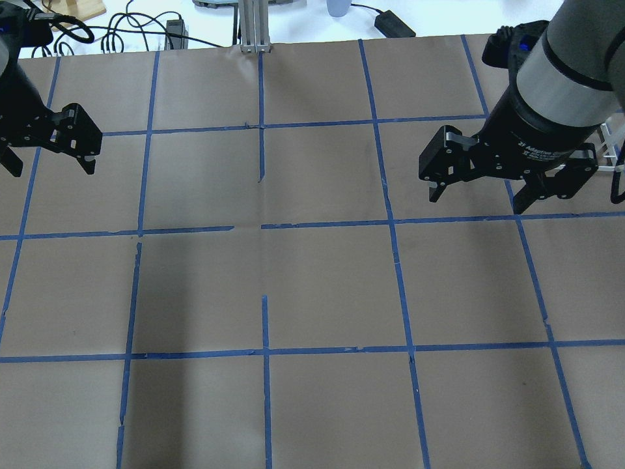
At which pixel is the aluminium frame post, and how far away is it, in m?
(254, 14), 0.970 m
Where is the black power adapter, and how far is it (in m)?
(176, 36), 1.186 m
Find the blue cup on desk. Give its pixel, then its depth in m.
(336, 8), 1.188 m
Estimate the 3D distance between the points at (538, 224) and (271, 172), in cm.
51.9
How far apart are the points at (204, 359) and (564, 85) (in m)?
0.643
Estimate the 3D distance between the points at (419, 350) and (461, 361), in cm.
7.0
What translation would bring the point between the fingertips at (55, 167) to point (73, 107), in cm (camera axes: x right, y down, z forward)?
5.8, -4.9, -9.1
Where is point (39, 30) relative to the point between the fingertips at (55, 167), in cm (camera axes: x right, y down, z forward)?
3.4, -11.9, -11.3
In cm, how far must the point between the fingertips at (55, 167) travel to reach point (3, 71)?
17.2
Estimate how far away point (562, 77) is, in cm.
31.4
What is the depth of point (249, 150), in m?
0.957
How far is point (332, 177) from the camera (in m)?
0.917
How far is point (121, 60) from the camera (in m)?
1.089
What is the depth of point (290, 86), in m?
1.028
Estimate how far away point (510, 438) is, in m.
0.713
